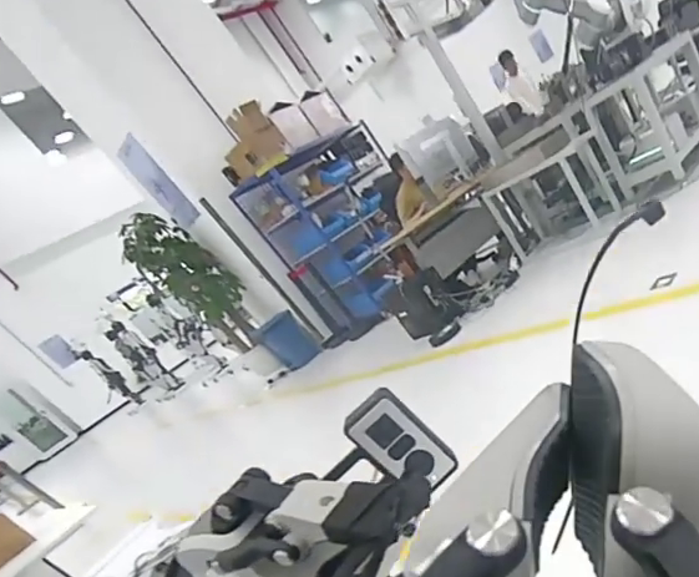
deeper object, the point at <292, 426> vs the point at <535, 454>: The point at <292, 426>
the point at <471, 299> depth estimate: 412 cm
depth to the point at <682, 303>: 212 cm
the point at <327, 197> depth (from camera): 540 cm
